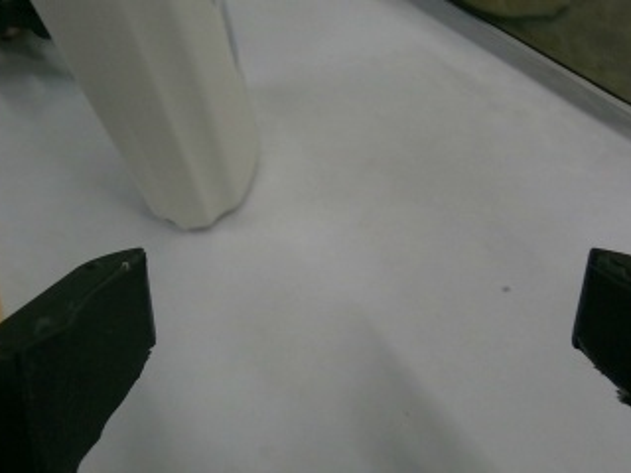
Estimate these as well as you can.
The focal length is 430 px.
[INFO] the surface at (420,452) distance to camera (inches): 5.5
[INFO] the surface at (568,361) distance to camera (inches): 6.0
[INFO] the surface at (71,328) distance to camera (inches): 2.5
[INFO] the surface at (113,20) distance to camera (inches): 4.7
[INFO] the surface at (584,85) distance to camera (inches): 9.3
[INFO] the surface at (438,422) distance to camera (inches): 5.7
